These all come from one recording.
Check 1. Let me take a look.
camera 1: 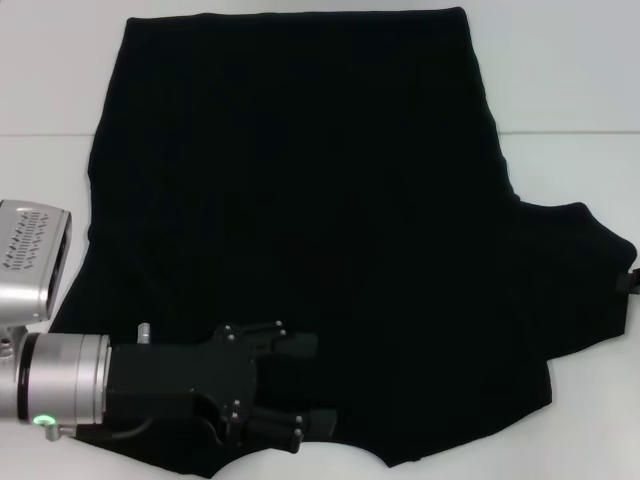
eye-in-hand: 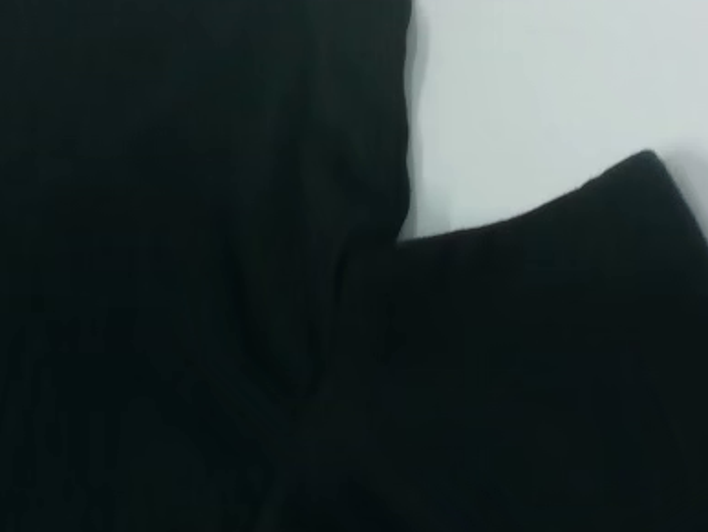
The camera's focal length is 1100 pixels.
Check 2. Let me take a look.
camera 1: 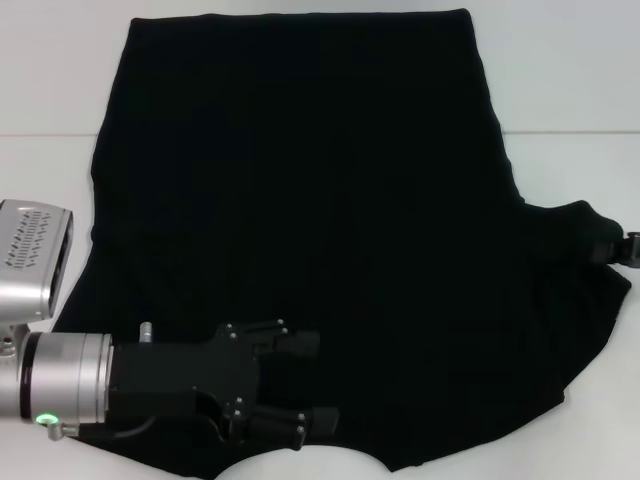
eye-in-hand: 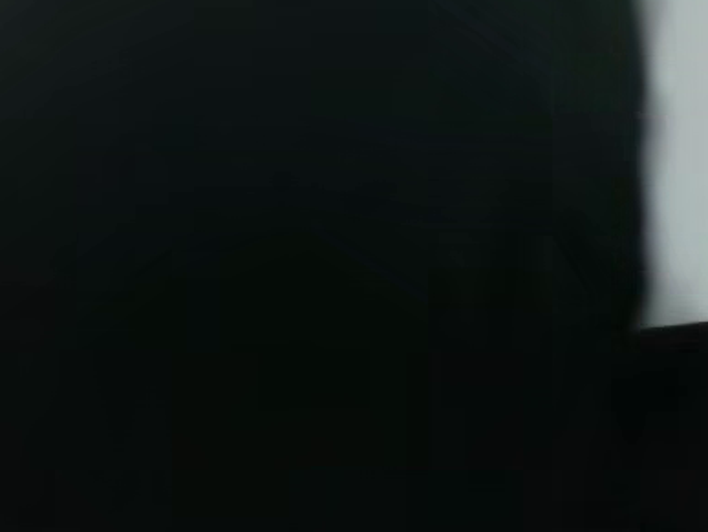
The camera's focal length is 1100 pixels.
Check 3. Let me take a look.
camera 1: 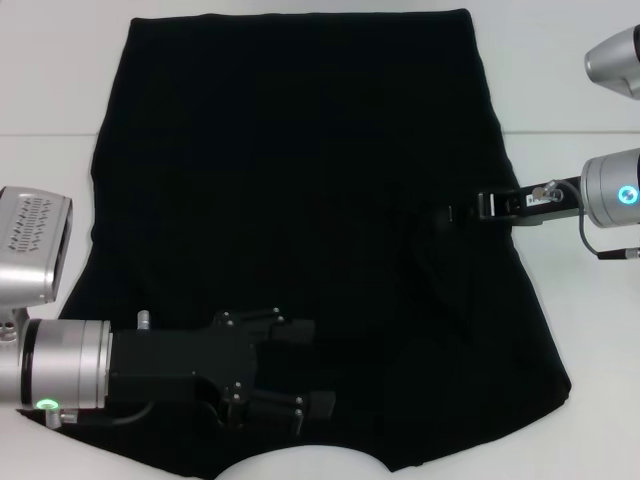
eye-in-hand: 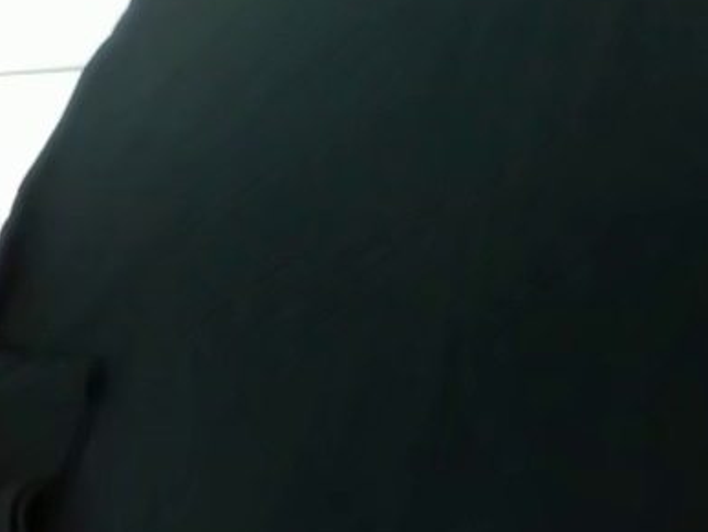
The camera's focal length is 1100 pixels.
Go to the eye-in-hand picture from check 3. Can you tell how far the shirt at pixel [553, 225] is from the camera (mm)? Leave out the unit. 346
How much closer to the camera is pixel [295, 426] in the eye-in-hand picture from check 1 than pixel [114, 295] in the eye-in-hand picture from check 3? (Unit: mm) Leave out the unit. 165
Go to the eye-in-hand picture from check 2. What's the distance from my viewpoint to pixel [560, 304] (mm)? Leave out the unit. 296
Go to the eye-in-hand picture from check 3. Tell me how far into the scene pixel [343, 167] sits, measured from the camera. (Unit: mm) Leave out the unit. 419
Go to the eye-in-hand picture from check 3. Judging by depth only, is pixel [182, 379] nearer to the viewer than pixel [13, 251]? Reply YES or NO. YES
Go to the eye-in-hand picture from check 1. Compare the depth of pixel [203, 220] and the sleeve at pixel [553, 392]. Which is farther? pixel [203, 220]
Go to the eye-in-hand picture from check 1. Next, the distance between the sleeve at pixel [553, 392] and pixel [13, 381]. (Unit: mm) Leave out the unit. 189
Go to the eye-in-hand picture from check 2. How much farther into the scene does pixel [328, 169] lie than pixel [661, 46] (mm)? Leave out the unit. 53
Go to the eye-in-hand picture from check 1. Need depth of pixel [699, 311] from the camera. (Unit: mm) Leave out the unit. 244
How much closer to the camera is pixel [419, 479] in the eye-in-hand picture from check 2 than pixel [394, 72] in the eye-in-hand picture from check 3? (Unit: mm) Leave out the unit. 137
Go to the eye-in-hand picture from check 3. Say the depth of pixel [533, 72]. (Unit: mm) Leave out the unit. 387
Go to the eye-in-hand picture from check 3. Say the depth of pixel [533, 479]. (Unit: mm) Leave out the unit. 306
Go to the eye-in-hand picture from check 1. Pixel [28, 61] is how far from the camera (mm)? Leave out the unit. 458
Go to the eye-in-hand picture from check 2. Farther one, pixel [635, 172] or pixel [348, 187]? pixel [348, 187]
